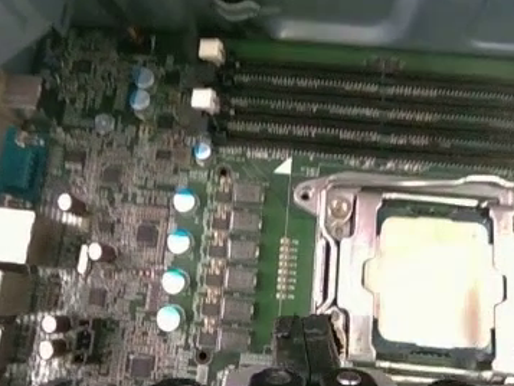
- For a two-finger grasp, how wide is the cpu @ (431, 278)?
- around 4.5 centimeters
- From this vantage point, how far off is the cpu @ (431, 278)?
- around 20.0 centimeters
